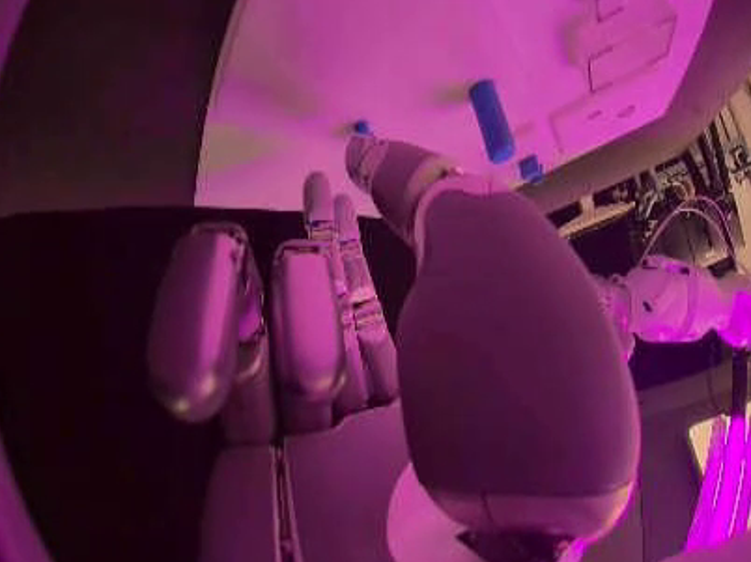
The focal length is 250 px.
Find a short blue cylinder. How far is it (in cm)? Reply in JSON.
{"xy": [488, 109], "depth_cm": 13.3}
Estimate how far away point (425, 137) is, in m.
0.195
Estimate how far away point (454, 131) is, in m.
0.196
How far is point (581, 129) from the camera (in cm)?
22.2
